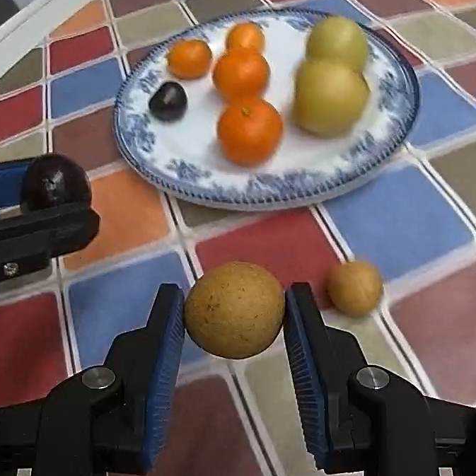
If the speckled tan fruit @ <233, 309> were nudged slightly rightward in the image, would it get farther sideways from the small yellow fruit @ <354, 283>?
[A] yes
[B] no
[B] no
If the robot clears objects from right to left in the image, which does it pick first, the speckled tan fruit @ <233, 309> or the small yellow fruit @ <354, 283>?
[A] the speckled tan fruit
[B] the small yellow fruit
[B] the small yellow fruit
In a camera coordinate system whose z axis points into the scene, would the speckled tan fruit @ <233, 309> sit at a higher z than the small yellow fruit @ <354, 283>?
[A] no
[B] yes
[A] no
